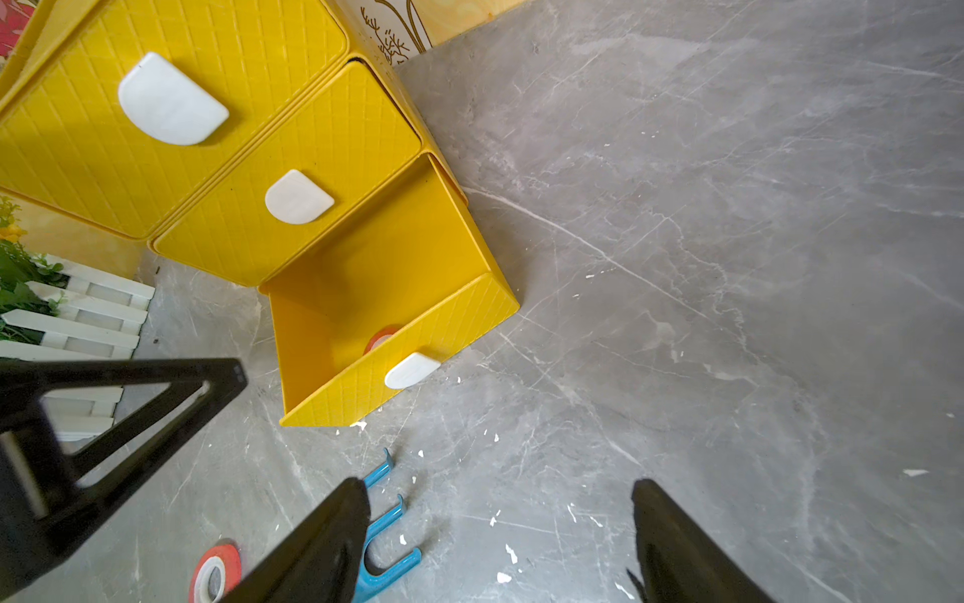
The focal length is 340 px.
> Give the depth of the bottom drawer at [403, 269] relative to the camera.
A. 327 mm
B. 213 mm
A
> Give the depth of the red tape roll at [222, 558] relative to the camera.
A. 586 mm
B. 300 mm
B
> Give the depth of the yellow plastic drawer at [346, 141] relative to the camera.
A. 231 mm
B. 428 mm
A
